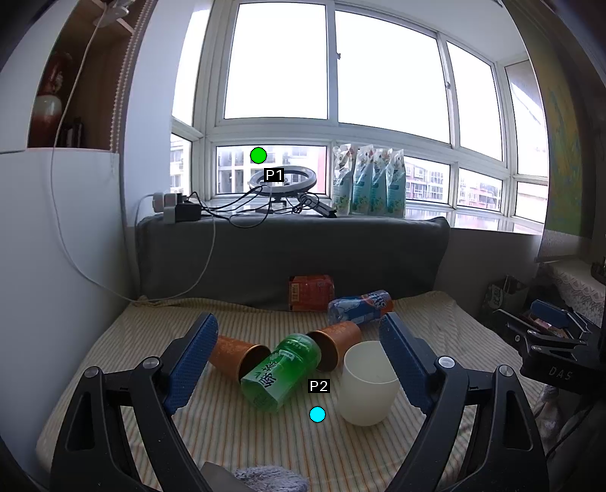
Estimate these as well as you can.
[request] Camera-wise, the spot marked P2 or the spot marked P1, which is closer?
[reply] The spot marked P2
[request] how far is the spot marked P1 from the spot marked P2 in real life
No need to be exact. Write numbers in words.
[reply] One hundred twenty-five centimetres
